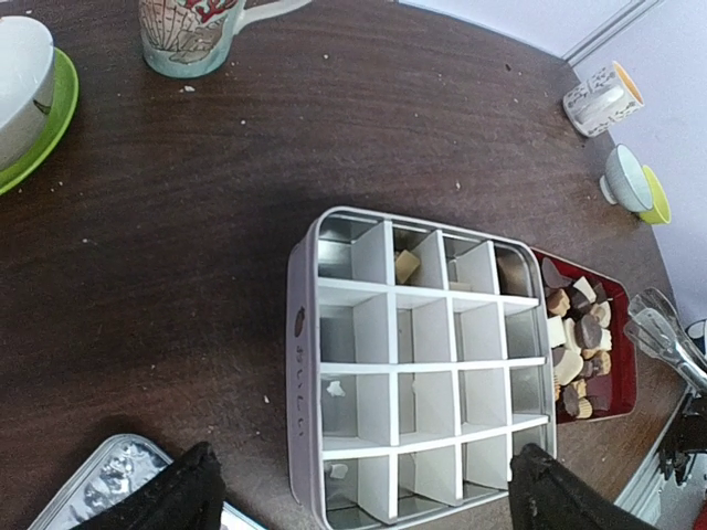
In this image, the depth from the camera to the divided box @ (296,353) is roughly 20.4 cm.
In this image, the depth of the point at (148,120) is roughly 22.6 cm.
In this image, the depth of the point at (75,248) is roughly 18.4 cm.
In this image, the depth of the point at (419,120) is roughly 34.2 cm.
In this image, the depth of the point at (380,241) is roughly 22.7 cm.
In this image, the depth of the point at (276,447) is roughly 20.8 cm.
